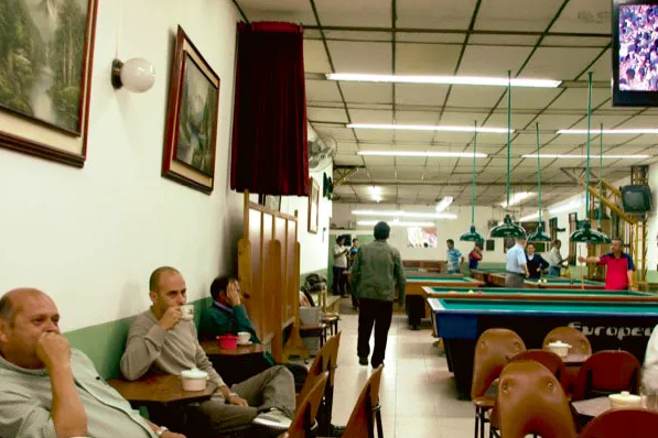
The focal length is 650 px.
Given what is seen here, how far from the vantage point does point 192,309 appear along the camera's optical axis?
11.5 feet

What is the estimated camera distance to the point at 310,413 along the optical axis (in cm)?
281

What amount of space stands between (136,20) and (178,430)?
2208mm

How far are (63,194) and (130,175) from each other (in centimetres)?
80

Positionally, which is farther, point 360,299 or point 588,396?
point 360,299

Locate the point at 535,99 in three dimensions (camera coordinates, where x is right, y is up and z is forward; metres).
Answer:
(2.73, 1.58, 8.55)

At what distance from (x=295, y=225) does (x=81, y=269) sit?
5112 mm

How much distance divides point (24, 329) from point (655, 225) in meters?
13.6

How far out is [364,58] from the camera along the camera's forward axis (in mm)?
7149

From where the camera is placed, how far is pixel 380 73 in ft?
25.1

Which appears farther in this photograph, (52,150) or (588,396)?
(588,396)

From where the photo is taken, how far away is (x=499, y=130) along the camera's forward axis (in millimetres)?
10613

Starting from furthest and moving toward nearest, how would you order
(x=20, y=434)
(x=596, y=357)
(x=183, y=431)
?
(x=596, y=357)
(x=183, y=431)
(x=20, y=434)

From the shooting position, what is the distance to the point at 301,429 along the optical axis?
279 cm

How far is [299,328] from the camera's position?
818 centimetres

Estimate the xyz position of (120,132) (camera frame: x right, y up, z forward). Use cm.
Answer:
(-109, 45, 350)

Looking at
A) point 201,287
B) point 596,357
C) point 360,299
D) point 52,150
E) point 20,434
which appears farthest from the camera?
point 360,299

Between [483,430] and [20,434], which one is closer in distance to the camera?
[20,434]

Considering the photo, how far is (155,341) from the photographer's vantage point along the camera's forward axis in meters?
3.37

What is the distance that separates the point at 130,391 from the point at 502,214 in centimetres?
2382

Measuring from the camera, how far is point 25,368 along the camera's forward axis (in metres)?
2.32

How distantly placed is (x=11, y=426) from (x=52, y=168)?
3.49ft

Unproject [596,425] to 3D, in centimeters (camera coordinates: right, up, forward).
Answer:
(97, -75, 230)
